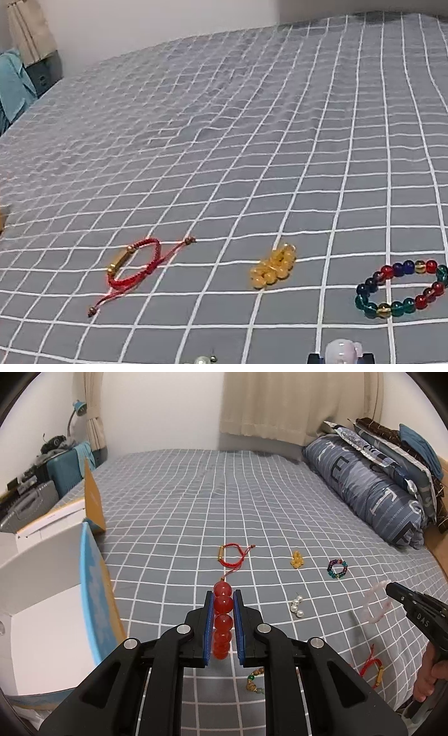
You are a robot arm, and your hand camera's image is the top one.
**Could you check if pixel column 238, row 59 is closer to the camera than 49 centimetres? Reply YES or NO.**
NO

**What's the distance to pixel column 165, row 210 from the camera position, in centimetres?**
Looks like 46.6 centimetres.

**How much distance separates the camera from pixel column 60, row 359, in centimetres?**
The depth is 29.7 centimetres.

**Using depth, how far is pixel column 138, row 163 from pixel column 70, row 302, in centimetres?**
Roughly 30.0 centimetres.

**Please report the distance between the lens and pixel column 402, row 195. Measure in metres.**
It's roughly 0.370 metres from the lens.

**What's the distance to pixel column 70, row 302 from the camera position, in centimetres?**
It's about 36.1 centimetres away.

